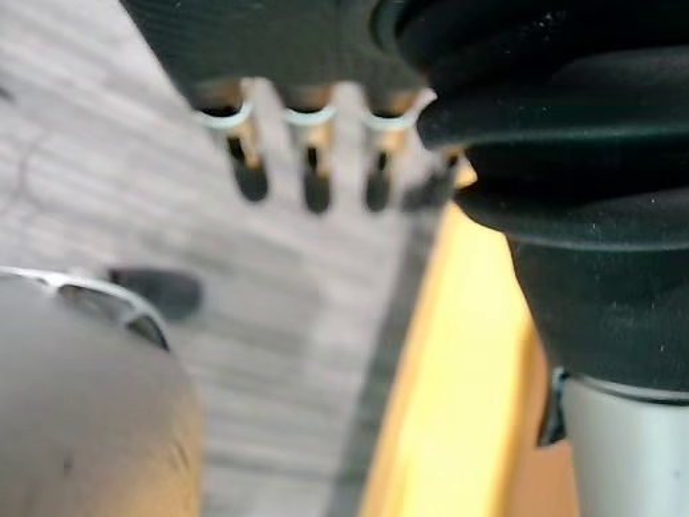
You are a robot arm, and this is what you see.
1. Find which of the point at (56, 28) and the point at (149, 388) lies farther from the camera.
the point at (56, 28)
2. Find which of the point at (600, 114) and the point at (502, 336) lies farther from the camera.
the point at (502, 336)
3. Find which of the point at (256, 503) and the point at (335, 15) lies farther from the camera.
the point at (256, 503)
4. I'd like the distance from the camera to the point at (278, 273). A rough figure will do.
0.60 m
